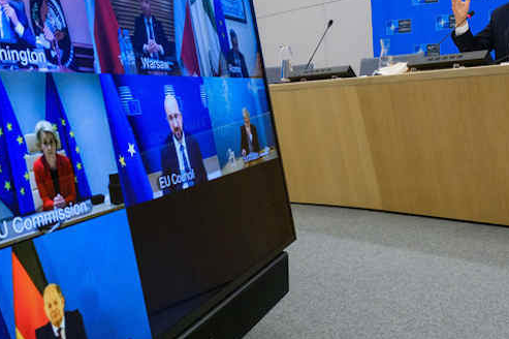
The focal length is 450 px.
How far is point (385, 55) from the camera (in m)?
2.979
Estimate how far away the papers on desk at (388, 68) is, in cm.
261.3
